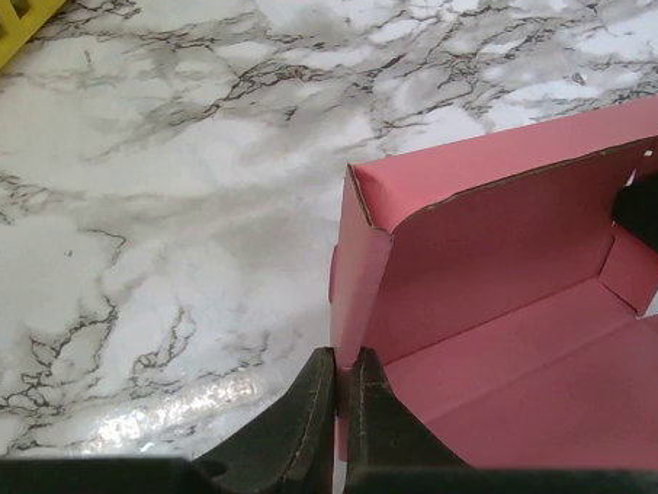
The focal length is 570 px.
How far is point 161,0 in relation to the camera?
25.6cm

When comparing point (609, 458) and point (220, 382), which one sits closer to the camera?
point (609, 458)

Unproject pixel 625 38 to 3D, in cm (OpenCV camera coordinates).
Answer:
(14.1, -9.9, 26.7)

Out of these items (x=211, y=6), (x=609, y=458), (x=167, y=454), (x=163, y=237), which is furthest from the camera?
(x=211, y=6)

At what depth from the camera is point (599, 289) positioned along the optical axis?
7.95 inches

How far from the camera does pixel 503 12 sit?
26.7cm

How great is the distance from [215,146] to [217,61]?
3.9 centimetres

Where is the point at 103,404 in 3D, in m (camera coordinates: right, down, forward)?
(-0.078, 0.055, 0.198)

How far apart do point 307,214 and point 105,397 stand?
9.9 cm

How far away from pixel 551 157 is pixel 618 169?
5.3 centimetres

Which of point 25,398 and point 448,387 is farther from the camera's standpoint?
point 25,398

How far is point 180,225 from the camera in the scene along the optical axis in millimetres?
222

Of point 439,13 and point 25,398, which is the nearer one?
point 25,398

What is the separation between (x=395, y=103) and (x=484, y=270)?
106 millimetres

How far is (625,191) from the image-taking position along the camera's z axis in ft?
0.60

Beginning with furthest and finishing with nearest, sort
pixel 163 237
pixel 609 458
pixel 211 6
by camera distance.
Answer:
pixel 211 6, pixel 163 237, pixel 609 458

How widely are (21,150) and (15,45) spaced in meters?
0.04

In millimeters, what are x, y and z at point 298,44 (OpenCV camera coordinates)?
(-13, -87, 253)

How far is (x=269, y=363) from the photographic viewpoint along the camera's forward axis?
20.6 centimetres

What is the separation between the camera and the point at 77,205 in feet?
0.73

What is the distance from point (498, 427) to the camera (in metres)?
0.16

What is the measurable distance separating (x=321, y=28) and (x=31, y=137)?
0.13 m

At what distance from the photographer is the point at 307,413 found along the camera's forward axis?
0.10 metres
